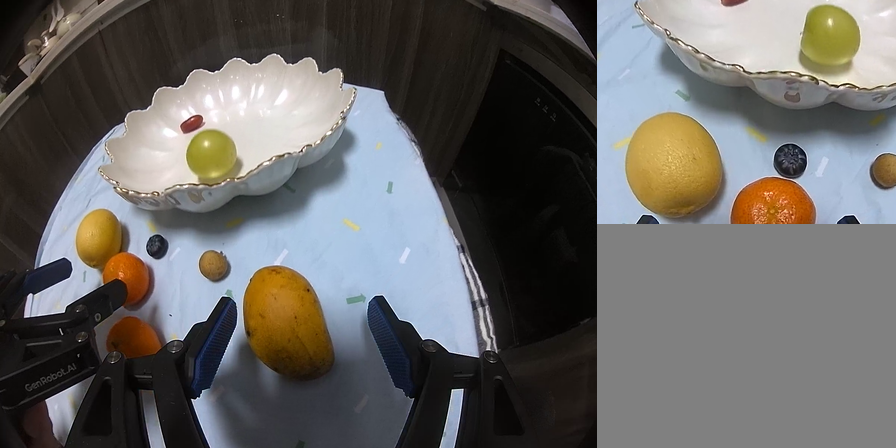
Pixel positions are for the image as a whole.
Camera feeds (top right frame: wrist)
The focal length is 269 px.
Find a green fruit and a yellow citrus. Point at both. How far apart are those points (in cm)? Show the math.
Green fruit: at (830, 34), depth ≈ 16.6 cm
Yellow citrus: at (673, 164), depth ≈ 12.7 cm
Gap across the image ≈ 12.6 cm
Depth gap = 16.6 - 12.7 = 3.9 cm
Distance = √(gap across the image² + depth gap²) = √(12.6² + 3.9²) = 13.2 cm
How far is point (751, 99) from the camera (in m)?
0.198
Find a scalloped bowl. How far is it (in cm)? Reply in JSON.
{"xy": [707, 65], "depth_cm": 13.9}
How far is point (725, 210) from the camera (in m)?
0.161
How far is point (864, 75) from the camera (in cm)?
19.8
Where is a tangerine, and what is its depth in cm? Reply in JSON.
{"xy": [773, 217], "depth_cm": 12.9}
